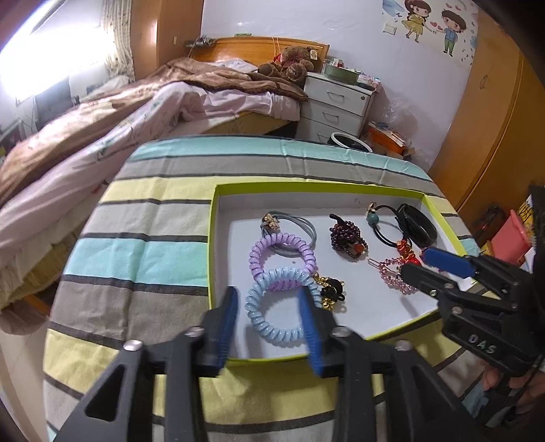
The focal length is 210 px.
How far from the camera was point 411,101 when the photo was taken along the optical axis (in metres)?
1.008

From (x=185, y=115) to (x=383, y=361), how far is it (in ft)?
2.608

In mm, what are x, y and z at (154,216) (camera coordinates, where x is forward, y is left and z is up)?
(192, 120, 22)

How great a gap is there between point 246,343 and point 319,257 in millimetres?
97

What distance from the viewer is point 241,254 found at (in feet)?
0.582

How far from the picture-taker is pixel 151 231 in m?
0.180

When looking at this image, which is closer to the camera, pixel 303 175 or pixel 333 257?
pixel 333 257

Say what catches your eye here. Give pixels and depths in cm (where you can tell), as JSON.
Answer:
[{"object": "purple spiral hair tie", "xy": [281, 252]}, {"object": "small flower", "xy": [270, 222], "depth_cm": 18.4}, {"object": "striped cloth", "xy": [136, 252], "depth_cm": 16.1}, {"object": "pale blue spiral hair tie", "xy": [278, 306]}]

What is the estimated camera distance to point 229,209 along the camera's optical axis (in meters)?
0.204

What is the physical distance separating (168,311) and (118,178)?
0.219 metres

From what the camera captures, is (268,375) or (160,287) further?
(160,287)

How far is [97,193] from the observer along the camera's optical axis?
41.2 cm

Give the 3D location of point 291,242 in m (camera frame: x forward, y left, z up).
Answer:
(0.178, -0.018, -0.004)

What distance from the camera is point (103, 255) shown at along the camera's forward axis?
15.0 centimetres

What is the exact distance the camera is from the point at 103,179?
1.322ft

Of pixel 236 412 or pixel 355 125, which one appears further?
pixel 355 125

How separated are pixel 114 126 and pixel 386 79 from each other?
165.0cm

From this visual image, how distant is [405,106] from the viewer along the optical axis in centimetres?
105.9
